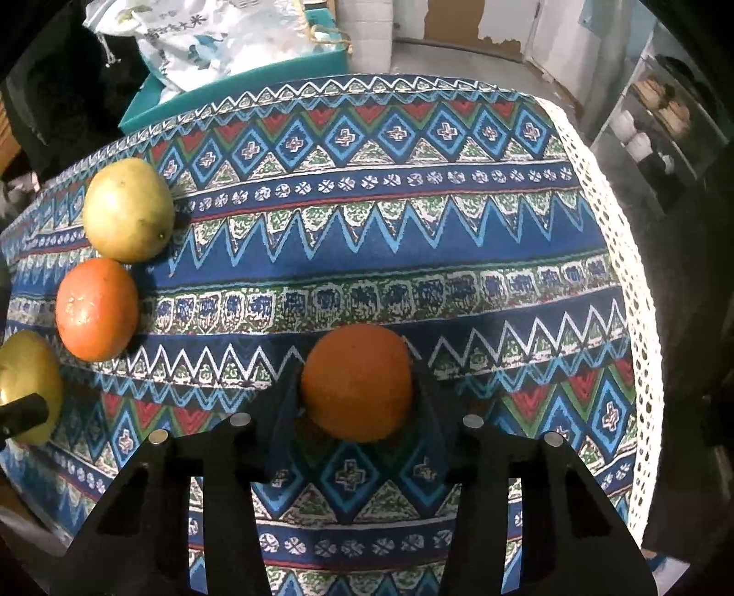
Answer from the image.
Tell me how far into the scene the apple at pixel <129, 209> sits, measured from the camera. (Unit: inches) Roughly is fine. It's about 5 inches away.
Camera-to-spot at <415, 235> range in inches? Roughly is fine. Estimated at 6 inches.
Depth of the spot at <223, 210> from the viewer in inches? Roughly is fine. Maybe 7 inches.
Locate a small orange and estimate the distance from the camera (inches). <358, 383>, 4 inches
